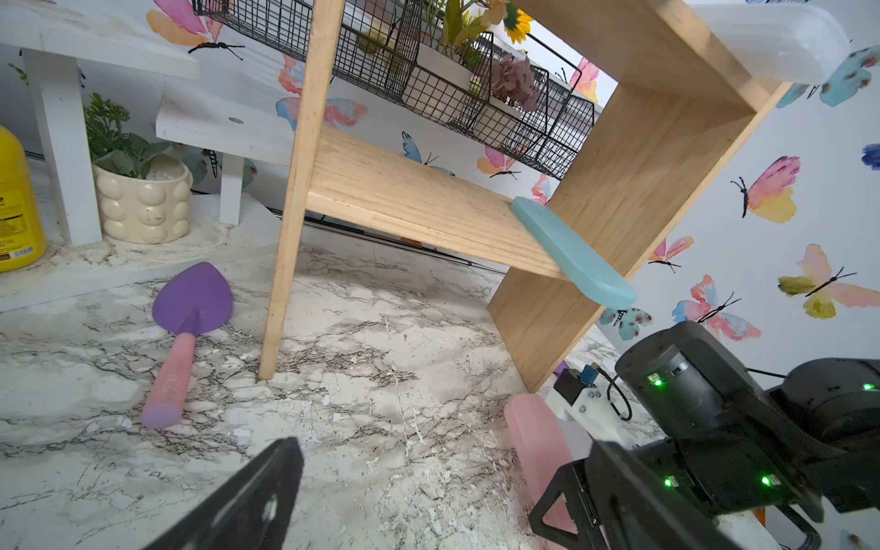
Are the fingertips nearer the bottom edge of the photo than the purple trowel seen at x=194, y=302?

Yes

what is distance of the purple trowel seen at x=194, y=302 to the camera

35.7 cm

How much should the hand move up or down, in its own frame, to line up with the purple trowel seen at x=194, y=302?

Down 9.4 cm

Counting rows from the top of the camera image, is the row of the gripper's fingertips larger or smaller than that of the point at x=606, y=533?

Smaller

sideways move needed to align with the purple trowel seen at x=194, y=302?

Left 29.0 cm

